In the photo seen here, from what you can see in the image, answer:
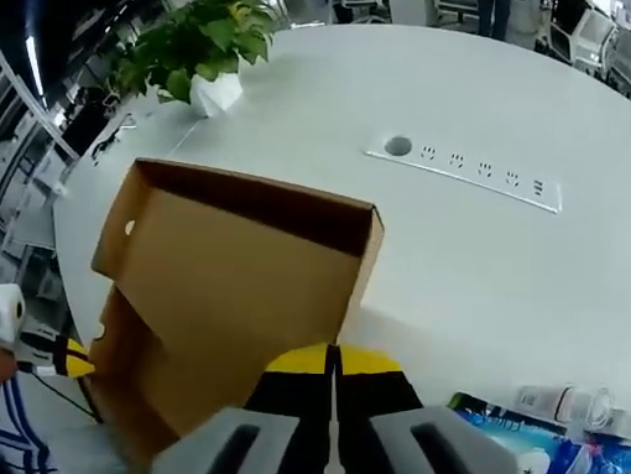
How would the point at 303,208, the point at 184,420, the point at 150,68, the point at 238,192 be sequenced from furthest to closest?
the point at 150,68, the point at 184,420, the point at 238,192, the point at 303,208

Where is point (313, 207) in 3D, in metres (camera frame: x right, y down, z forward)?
(-0.001, -0.018, 0.159)

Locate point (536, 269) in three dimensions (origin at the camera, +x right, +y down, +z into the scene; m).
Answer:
(0.247, 0.039, 0.214)

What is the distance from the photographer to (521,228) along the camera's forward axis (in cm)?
24.1

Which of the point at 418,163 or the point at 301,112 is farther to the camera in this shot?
the point at 301,112

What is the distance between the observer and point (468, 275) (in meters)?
0.241

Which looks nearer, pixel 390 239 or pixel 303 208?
pixel 303 208

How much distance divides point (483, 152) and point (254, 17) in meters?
0.536

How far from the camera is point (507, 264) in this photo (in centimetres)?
23.0

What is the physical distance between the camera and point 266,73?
1.971ft

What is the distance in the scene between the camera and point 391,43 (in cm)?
52.8

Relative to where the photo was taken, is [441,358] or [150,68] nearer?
[441,358]

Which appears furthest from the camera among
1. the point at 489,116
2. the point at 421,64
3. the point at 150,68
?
the point at 421,64

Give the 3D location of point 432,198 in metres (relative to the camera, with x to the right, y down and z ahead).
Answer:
(0.143, -0.047, 0.295)

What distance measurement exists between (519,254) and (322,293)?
0.235 m

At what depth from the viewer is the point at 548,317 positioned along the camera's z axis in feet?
0.610

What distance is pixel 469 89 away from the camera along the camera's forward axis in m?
0.373

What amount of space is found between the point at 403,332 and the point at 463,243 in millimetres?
120

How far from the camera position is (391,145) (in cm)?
35.3

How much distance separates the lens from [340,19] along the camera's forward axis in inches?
97.38

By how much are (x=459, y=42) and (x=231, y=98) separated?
0.623 metres

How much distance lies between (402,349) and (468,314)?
7.6cm

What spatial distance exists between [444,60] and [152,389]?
2.710ft
